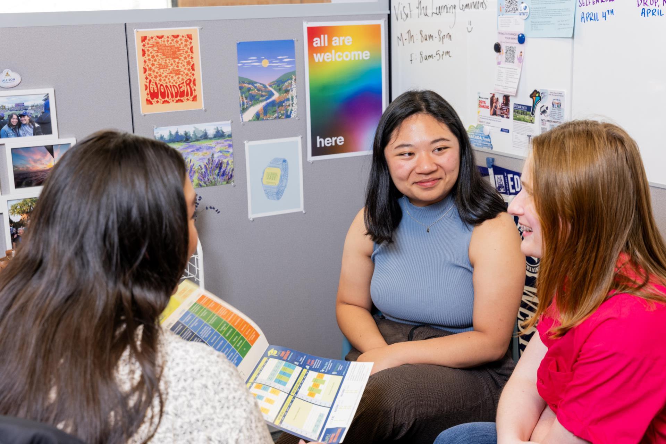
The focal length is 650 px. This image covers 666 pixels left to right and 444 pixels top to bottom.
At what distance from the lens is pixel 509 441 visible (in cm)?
125

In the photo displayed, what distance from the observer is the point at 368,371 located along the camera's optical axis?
1.31 meters

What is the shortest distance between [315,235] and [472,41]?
2.88 ft

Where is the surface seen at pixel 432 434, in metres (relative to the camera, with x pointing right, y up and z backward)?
(0.24, -0.50, -1.54)

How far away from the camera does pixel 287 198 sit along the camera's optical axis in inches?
91.8

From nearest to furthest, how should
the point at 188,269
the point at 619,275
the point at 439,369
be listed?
the point at 619,275 < the point at 439,369 < the point at 188,269

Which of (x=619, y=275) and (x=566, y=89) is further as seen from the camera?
(x=566, y=89)

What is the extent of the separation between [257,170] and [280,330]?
0.60 metres

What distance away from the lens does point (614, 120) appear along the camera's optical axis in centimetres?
155

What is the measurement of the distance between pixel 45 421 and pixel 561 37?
1496 mm

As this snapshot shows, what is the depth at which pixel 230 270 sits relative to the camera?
228cm

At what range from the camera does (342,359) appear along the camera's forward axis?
2322 mm

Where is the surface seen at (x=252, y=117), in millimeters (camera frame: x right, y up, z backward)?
(-273, 355, -2219)

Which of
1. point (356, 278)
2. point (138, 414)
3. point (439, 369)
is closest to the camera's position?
point (138, 414)

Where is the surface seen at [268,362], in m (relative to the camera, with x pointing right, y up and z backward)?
(-0.14, -0.30, -1.39)

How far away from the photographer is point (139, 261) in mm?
864

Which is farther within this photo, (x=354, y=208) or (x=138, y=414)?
(x=354, y=208)

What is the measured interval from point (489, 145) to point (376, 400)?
0.93 metres

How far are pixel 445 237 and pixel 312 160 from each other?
0.78 m

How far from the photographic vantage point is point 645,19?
147cm

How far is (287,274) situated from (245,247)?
20 cm

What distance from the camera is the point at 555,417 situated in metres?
1.30

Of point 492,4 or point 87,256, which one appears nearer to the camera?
point 87,256
